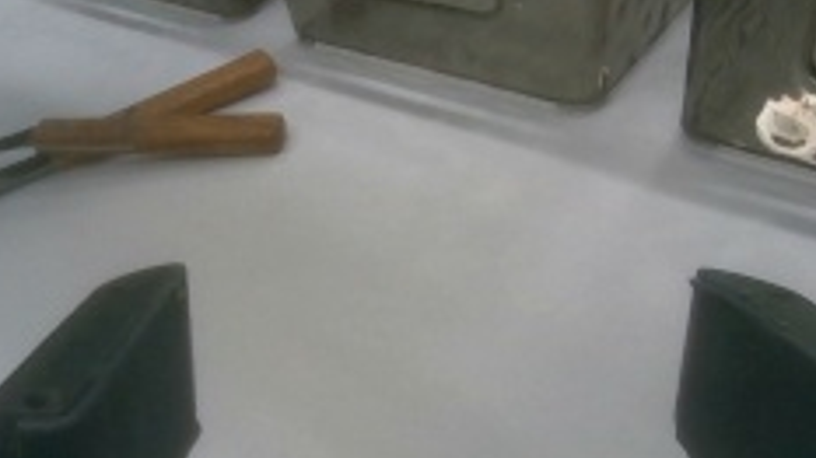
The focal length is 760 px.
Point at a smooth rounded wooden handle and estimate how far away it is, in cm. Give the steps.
Position in the image: (201, 134)
Edge pixels: (33, 139), (285, 133)
Apparent size = √((285 − 33)² + (139 − 133)²) = 252 px
True size ≈ 10.0 cm
Depth = focal length × true size / apparent size = 760 × 10.0 / 252 = 30.2 cm
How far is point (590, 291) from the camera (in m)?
0.212
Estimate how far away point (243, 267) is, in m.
0.247
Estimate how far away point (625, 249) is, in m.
0.220
